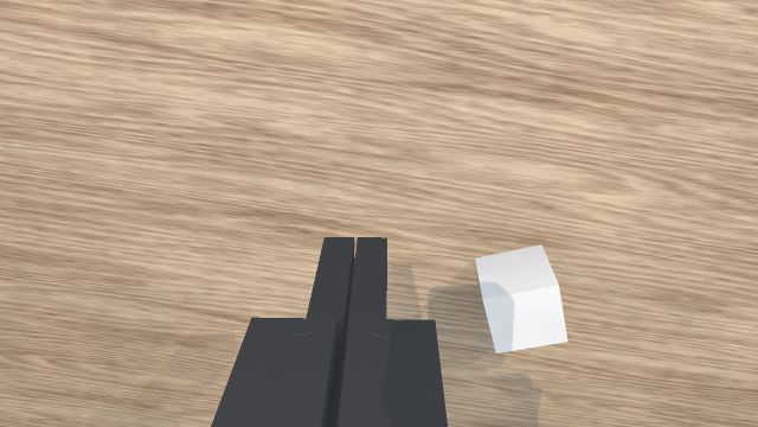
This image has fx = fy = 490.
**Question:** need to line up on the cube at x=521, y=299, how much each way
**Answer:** right by 6.8 cm / down by 4.5 cm

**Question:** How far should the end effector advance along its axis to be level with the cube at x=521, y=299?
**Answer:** 3.7 cm

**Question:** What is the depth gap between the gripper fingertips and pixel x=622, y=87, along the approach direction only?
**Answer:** 6.8 cm

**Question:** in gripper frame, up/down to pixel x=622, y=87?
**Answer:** up by 3.9 cm

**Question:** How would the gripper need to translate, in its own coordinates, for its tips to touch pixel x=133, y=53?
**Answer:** left by 9.7 cm / up by 4.9 cm / forward by 7.7 cm

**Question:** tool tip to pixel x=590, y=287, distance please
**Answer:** 14.4 cm

